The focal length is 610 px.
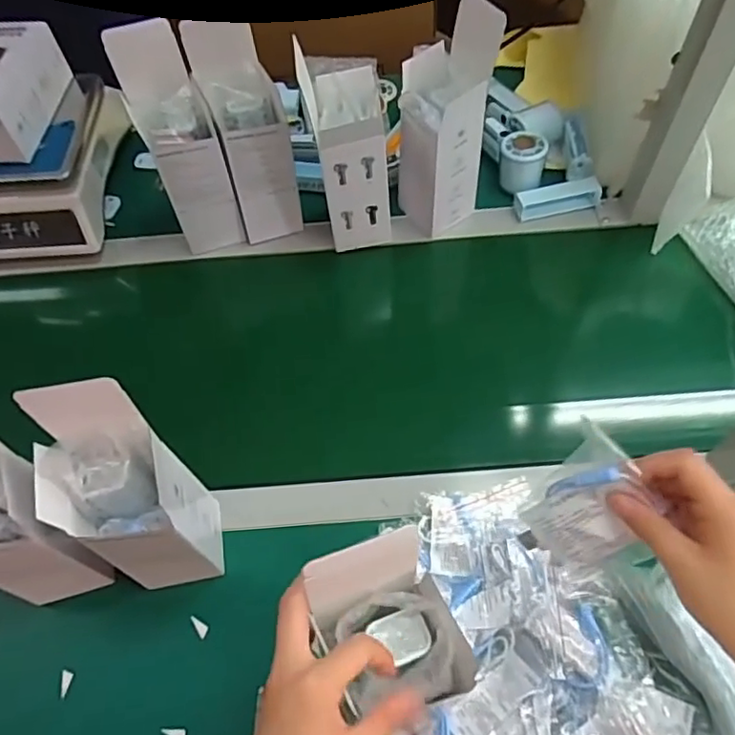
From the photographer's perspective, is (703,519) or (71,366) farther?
(71,366)

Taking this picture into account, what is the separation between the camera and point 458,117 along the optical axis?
0.624 m

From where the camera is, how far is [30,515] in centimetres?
41.3

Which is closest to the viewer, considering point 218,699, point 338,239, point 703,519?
point 703,519

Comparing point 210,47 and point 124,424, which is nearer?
point 124,424

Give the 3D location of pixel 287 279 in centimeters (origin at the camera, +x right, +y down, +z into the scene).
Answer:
(-10.9, -12.0, 82.7)

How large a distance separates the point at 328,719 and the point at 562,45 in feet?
2.982

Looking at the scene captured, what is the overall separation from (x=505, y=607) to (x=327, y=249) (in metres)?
0.483

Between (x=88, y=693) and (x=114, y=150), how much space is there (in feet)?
2.058

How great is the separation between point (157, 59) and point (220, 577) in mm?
517

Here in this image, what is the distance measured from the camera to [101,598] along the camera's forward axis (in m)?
0.563

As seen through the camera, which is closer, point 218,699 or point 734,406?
point 218,699

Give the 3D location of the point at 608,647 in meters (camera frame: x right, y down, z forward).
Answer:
(0.198, 0.230, 0.499)

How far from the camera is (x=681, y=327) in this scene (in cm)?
88.3

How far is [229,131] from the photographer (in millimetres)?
652

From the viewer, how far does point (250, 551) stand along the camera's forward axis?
579 mm

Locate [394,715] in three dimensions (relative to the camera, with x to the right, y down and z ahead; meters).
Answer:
(0.015, 0.193, 0.337)

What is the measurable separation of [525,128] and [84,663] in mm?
769

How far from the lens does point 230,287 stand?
32.53 inches

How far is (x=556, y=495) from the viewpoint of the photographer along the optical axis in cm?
37.4

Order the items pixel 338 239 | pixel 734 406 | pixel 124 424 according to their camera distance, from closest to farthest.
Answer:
pixel 124 424 < pixel 734 406 < pixel 338 239

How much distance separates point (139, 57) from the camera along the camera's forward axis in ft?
2.004
